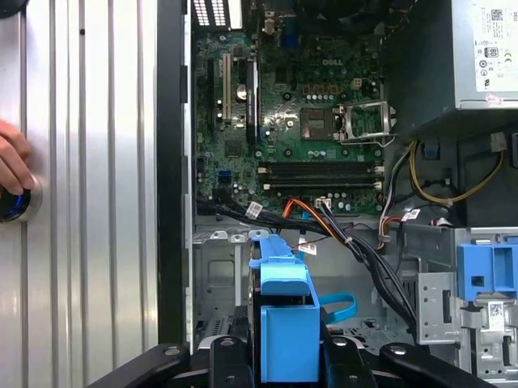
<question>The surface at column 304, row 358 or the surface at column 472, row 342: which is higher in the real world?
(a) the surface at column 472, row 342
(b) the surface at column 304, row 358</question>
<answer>b</answer>
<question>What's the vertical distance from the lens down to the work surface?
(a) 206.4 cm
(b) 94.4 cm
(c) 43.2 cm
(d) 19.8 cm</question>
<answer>c</answer>
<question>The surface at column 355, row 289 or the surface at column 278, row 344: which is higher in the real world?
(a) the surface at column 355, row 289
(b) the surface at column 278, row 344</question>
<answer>b</answer>
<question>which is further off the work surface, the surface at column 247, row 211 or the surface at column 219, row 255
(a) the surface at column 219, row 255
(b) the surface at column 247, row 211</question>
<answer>b</answer>
